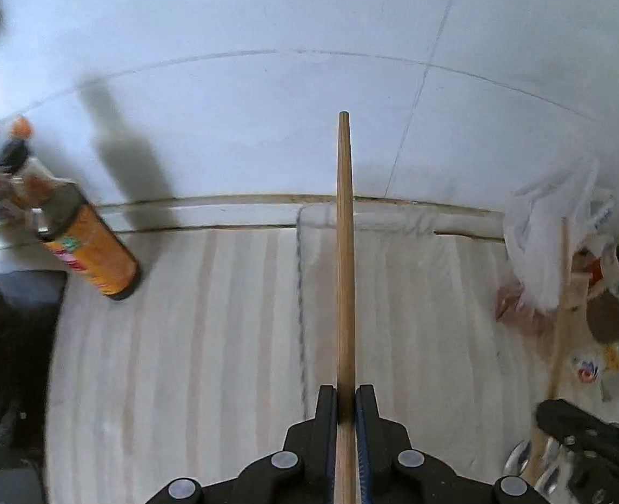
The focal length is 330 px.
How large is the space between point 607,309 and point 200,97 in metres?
0.46

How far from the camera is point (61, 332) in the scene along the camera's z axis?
13.64 inches

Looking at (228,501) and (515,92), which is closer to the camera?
(228,501)

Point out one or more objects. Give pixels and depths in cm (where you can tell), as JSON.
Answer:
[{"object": "wooden chopstick", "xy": [345, 265], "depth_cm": 12.9}, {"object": "orange can", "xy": [92, 254], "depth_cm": 28.6}, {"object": "black cooktop", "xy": [11, 427]}]

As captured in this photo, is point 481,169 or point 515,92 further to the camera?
point 481,169

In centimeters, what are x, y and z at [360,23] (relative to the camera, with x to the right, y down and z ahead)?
(3.1, -17.1, 20.1)

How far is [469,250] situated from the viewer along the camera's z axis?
0.41 m

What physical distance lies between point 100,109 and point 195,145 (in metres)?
0.11

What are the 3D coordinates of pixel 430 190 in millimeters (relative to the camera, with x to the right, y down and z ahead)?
(140, -75, 369)

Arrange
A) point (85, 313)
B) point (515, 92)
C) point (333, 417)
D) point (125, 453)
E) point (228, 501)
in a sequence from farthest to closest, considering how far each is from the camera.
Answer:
point (85, 313) → point (125, 453) → point (515, 92) → point (333, 417) → point (228, 501)

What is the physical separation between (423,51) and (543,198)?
0.20m

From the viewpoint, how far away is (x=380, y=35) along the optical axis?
209 mm

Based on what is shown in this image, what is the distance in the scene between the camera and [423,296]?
1.226ft

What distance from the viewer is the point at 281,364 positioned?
13.24 inches

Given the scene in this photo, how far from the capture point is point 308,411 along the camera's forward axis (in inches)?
12.33

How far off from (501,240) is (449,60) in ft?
0.96

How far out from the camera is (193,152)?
1.067 feet

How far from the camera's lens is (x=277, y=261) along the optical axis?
0.40 metres
